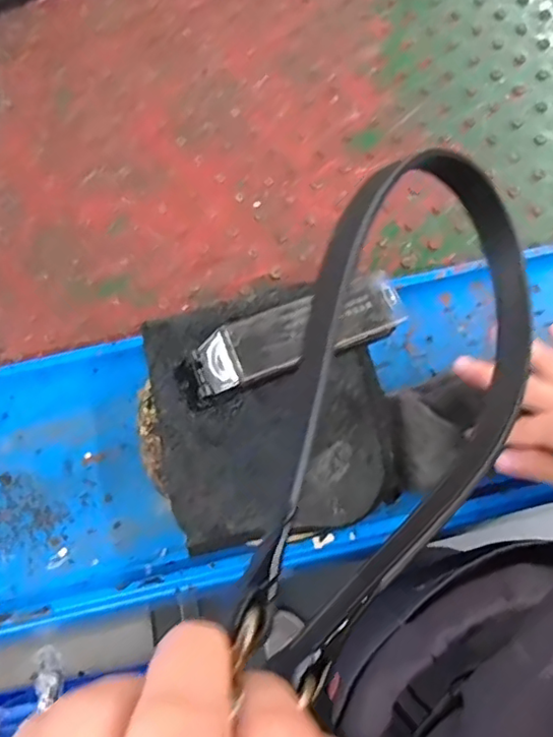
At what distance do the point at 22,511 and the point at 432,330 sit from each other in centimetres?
35.9

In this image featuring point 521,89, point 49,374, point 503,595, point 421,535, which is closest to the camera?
point 421,535

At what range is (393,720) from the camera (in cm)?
30.6

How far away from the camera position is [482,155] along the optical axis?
0.585 meters

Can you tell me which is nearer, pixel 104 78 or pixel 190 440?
pixel 190 440

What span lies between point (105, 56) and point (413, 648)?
64.2cm

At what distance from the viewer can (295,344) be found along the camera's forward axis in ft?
1.338

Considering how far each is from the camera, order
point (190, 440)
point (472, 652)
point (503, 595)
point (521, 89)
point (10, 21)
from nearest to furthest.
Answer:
1. point (472, 652)
2. point (503, 595)
3. point (190, 440)
4. point (521, 89)
5. point (10, 21)

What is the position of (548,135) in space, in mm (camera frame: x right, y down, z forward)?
(264, -224, 582)

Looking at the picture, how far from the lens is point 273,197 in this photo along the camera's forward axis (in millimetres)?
579

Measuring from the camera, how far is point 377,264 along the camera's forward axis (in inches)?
21.54

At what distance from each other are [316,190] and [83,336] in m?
0.255

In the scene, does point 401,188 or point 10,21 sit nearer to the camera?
point 401,188

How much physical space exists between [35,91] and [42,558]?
474 mm

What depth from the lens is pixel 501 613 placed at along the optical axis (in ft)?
1.080

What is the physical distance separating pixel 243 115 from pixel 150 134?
9.4cm

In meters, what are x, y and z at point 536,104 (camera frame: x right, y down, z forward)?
(0.258, -0.261, 0.599)

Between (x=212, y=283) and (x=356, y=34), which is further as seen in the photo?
(x=356, y=34)

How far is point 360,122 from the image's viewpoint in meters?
0.610

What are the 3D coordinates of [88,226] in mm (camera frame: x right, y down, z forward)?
(-175, -132, 582)

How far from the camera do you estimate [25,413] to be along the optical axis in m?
0.500

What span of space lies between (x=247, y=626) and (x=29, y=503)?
0.397m

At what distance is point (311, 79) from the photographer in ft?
2.050
